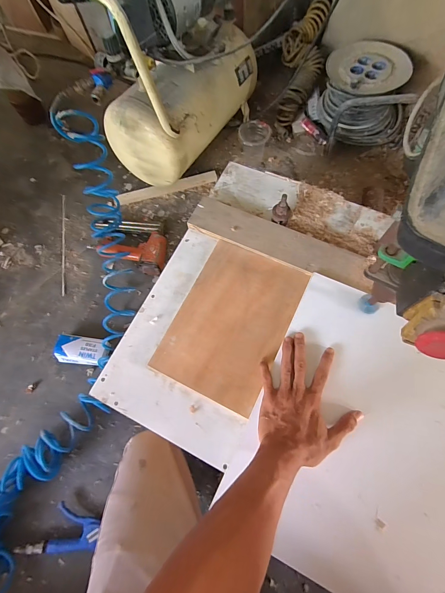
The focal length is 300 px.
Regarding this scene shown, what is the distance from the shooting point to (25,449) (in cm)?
63.3

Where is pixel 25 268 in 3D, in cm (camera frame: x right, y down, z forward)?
(-56.1, -7.9, 85.4)

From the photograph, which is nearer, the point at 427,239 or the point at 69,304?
the point at 427,239

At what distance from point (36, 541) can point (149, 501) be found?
0.347 m

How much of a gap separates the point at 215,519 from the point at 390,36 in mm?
1211

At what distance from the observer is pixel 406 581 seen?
374 millimetres

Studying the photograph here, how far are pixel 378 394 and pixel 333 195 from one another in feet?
1.298

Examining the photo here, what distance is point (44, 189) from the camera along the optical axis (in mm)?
964

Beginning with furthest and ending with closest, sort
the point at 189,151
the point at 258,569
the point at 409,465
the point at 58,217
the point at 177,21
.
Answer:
the point at 58,217 → the point at 189,151 → the point at 177,21 → the point at 409,465 → the point at 258,569

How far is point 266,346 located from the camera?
51.7 centimetres

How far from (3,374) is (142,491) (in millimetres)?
511

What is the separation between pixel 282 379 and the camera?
1.523 feet

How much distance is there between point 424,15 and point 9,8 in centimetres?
139.7

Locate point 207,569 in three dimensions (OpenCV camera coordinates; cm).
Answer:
(-1.2, 22.1, 24.2)

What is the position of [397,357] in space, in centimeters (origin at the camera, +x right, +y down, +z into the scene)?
(27.7, 9.7, 47.4)

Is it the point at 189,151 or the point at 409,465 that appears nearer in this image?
the point at 409,465

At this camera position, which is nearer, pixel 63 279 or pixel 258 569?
pixel 258 569

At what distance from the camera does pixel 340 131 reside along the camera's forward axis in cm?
92.8

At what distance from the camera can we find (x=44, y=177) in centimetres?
97.0

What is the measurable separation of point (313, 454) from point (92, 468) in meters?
0.522

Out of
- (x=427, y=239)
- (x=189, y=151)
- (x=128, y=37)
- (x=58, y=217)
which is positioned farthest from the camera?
(x=58, y=217)

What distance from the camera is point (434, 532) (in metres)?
0.396

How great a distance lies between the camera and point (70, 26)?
1.089m
